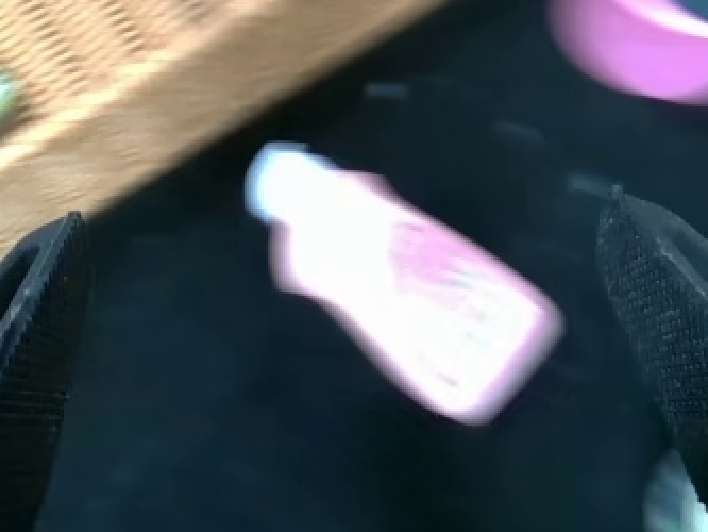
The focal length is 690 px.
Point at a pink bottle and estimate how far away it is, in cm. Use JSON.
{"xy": [456, 326], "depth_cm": 23.4}
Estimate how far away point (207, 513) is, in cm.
25.2
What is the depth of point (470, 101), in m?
0.29
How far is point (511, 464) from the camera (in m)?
0.25
